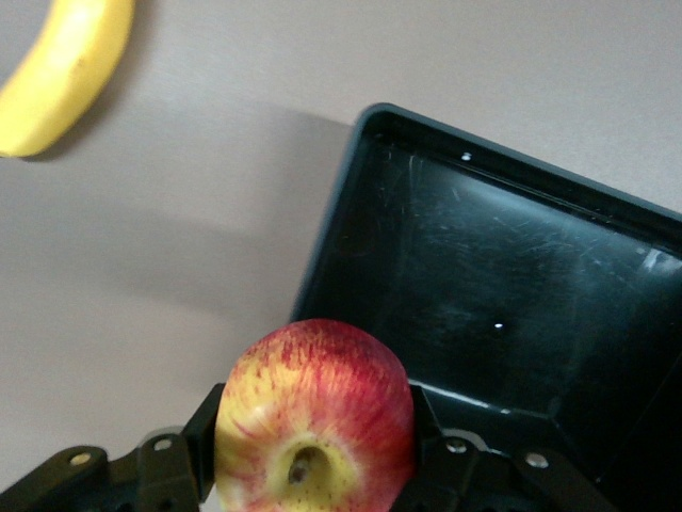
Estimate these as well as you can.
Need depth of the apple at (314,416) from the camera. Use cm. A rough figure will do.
It's roughly 12 cm from the lens.

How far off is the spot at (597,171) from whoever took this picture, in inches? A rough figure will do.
Close to 12 in.

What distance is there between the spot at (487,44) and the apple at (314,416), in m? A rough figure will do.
My estimate is 0.27 m.

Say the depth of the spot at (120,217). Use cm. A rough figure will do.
About 32 cm.

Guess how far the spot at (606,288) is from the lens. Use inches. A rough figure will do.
Close to 13 in.

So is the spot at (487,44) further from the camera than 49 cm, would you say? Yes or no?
no

